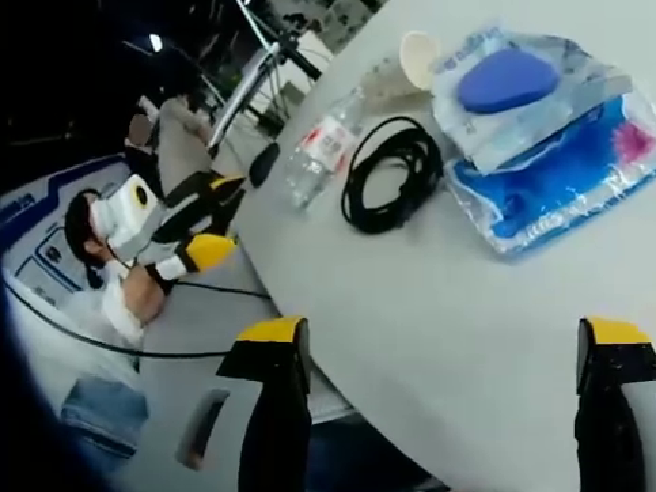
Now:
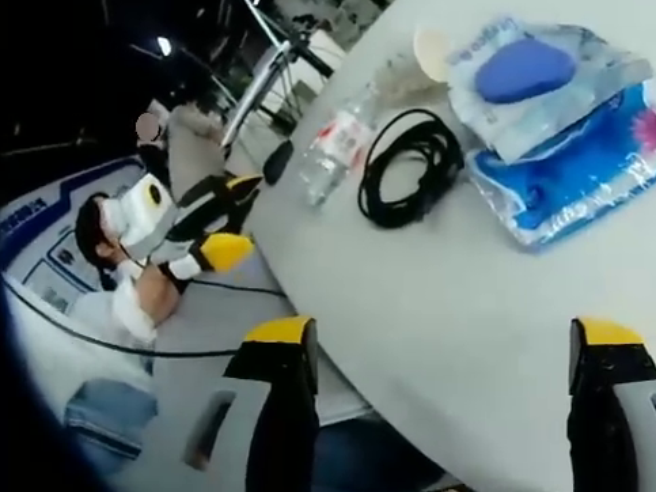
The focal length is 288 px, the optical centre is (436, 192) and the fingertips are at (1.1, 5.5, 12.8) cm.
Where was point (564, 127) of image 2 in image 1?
[541, 139]
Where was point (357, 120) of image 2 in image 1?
[342, 125]
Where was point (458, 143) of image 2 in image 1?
[439, 151]
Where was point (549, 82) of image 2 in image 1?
[533, 92]
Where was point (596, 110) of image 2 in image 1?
[574, 123]
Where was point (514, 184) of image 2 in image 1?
[491, 193]
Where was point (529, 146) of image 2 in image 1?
[506, 157]
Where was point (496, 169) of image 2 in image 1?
[474, 179]
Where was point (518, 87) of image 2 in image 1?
[499, 98]
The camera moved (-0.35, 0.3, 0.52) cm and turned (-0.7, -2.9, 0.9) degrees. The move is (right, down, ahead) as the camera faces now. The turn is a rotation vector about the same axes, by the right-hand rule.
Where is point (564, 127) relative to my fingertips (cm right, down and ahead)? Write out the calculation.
In image 1: (541, 139)
Lens distortion: too large to triangulate
Estimated depth: about 15.0 cm
Right of the camera: about 7.3 cm
Down from the camera: about -3.7 cm
Offset = (right, down, depth) - fingertips = (7.3, -3.7, 15.0) - (1.1, 5.5, 12.8) = (6.2, -9.2, 2.2) cm
Would the fingertips close on that exact spot? no
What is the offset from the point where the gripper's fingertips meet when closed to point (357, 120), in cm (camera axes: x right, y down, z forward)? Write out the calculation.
In image 1: (342, 125)
Lens distortion: small
With the camera's turn undone = (342, 125) rotated by (0.7, 2.9, -0.9) degrees = (357, 124)
Shift in y = 124 - 120 = 4 px, too small to triangulate
Estimated depth: about 31.1 cm
Right of the camera: about -8.9 cm
Down from the camera: about -8.2 cm
Offset = (right, down, depth) - fingertips = (-8.9, -8.2, 31.1) - (1.1, 5.5, 12.8) = (-10.0, -13.7, 18.3) cm
Would the fingertips close on that exact spot? no
